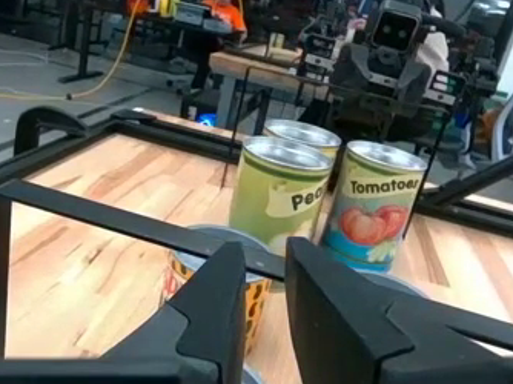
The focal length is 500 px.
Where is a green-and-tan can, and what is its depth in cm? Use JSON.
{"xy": [284, 169], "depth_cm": 33.8}
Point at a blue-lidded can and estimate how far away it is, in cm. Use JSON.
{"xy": [381, 177], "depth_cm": 39.7}
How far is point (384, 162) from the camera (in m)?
0.409
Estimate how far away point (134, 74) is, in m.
4.799
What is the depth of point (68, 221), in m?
0.500
